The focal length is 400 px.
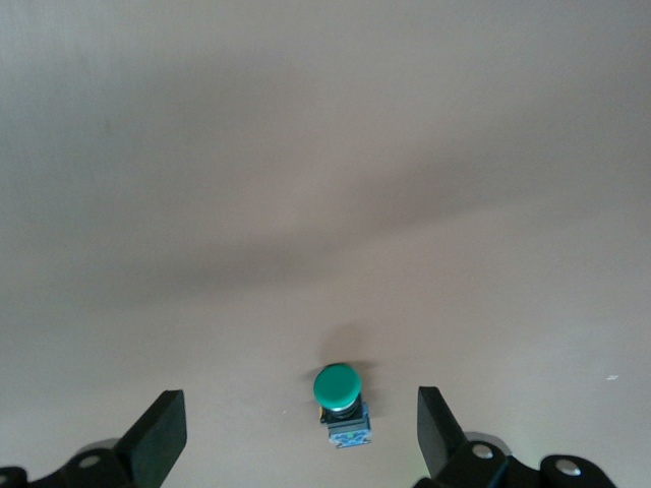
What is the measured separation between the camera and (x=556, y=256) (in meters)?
0.28

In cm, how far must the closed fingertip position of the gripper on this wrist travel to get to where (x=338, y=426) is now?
18.7

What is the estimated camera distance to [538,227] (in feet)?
0.87

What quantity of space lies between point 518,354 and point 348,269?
176 mm

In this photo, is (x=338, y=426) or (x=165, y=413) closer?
(x=165, y=413)

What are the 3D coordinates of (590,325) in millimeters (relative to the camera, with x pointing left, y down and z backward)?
(-215, 64, -321)

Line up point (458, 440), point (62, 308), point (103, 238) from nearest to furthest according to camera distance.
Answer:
point (458, 440)
point (103, 238)
point (62, 308)

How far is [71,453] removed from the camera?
37.5 centimetres

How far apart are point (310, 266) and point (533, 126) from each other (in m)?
0.16

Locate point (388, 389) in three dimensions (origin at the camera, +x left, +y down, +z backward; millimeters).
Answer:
(-53, 127, -351)

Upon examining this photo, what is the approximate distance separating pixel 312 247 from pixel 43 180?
0.17 meters

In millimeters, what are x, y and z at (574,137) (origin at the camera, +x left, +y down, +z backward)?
(-146, -66, -233)

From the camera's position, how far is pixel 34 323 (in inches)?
11.22

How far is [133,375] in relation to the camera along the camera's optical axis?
32.1 cm

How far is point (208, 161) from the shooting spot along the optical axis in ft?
0.75

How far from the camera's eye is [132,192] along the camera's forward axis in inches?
9.27

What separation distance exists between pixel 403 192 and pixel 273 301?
0.12 metres

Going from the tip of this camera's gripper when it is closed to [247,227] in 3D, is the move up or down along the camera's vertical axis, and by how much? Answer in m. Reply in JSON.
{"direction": "up", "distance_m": 0.076}

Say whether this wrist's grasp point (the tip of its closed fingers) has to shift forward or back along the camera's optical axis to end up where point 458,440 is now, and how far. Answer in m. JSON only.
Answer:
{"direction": "back", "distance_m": 0.050}

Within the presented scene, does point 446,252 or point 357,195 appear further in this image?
point 446,252

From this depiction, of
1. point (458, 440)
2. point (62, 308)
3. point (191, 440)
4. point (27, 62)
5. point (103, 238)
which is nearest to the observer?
point (458, 440)

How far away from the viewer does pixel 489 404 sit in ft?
1.22

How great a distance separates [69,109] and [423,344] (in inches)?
11.31

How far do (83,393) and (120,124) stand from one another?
24.2 cm

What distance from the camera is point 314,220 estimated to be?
25.3cm

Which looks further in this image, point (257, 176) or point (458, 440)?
point (257, 176)

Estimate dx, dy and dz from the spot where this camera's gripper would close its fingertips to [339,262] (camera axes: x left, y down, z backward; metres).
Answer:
(-0.018, -0.052, -0.108)
